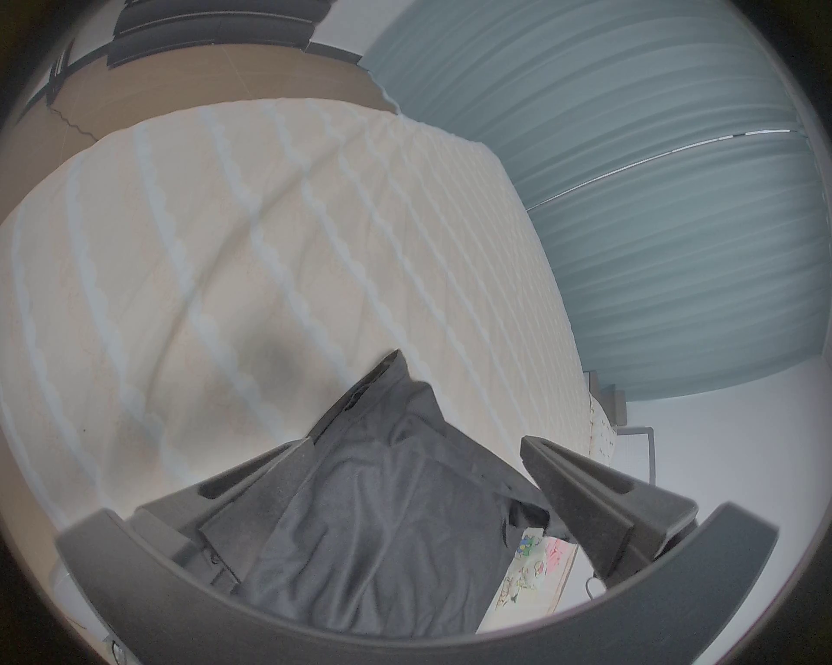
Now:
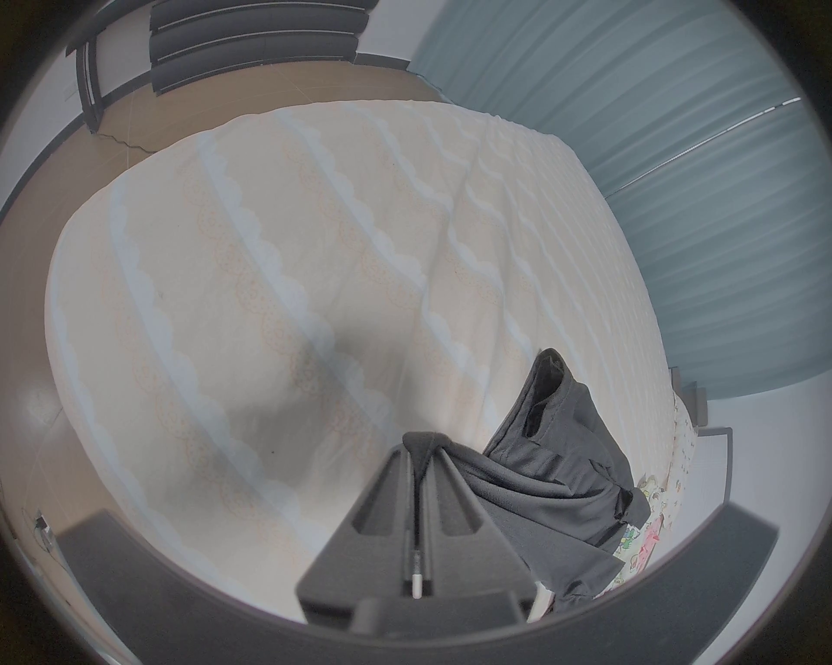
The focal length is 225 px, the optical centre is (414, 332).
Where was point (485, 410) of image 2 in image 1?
[264, 421]
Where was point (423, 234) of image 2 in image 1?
[218, 240]
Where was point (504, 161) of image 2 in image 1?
[378, 159]
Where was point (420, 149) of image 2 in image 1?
[256, 150]
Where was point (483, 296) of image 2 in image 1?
[278, 303]
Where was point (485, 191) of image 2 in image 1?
[326, 190]
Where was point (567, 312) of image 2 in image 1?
[415, 319]
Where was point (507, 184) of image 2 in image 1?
[367, 182]
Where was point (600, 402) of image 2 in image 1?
[464, 415]
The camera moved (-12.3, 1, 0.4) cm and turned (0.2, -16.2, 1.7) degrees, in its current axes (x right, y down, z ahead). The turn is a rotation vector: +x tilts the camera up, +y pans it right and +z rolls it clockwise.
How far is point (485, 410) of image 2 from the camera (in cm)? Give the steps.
Match in image 1: (264, 421)
Lens distortion: too large to triangulate
Depth by eye ≈ 16.7 cm
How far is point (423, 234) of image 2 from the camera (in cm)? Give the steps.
Match in image 1: (218, 240)
Lens distortion: too large to triangulate
Depth by eye ≈ 17.3 cm
